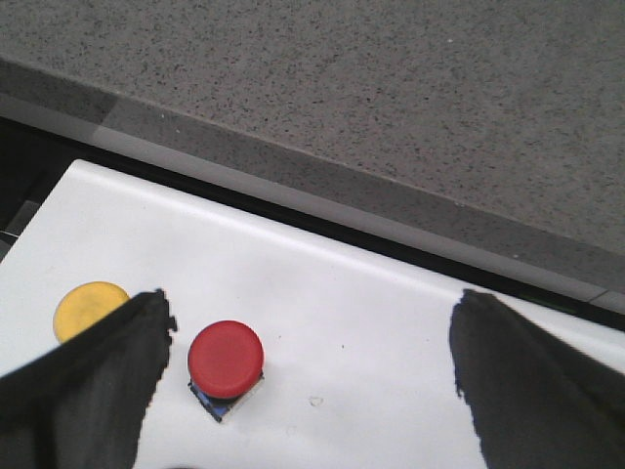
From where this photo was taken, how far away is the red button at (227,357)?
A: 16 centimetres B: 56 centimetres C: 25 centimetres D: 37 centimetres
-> C
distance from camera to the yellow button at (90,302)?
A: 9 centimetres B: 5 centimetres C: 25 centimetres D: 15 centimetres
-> C
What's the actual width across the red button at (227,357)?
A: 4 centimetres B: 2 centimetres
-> A
